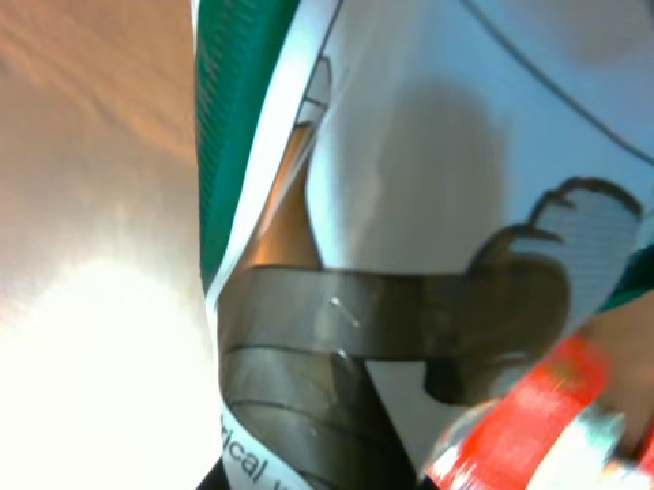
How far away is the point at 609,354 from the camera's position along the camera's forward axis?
1.218ft

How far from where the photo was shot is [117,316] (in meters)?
0.319

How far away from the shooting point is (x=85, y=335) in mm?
318

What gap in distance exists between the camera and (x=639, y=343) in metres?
0.374

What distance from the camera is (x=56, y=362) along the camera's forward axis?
0.317 meters

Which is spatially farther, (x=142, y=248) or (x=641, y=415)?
(x=641, y=415)

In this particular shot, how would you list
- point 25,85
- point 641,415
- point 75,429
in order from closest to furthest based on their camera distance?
point 25,85, point 75,429, point 641,415

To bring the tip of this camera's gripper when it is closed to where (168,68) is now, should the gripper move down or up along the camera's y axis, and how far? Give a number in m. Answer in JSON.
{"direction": "up", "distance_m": 0.161}

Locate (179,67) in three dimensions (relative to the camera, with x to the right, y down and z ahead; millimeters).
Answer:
(-106, -128, 310)

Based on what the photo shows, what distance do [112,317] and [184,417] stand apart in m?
0.094

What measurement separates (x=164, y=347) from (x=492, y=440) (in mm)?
249

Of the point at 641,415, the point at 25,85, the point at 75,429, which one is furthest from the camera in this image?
the point at 641,415

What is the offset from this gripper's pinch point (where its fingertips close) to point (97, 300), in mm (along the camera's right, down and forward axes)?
(-164, 6, 222)

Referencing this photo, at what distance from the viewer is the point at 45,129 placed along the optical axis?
30.2 centimetres

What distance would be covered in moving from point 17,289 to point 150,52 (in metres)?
0.197

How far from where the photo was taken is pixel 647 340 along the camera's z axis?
374 mm

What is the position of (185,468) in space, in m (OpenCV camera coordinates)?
(-0.109, 0.174, 0.336)

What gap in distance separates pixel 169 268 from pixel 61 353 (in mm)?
102

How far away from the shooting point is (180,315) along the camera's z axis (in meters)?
0.325

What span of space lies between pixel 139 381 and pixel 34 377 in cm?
7.7

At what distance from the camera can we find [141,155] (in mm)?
312

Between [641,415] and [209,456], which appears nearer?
[209,456]

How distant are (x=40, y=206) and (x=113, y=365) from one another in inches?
5.06

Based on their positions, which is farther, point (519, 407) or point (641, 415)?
point (641, 415)

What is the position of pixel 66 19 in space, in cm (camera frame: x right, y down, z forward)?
(-18.3, -15.8, 29.7)

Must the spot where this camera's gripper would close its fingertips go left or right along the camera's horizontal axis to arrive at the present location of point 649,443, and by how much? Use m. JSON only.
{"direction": "right", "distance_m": 0.274}

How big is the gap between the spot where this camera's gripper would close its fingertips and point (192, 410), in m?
0.273
